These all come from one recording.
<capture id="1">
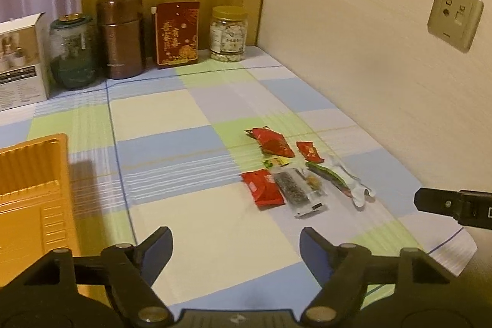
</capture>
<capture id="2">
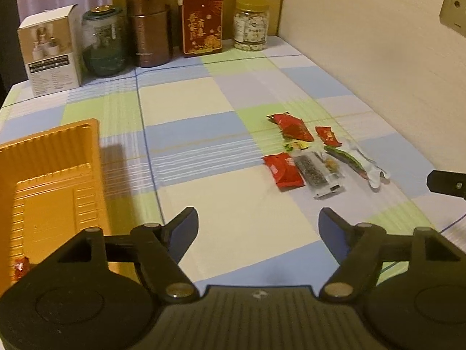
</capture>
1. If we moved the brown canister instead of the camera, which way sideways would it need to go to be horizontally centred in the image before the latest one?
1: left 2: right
2
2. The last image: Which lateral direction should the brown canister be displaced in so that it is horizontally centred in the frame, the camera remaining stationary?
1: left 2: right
2
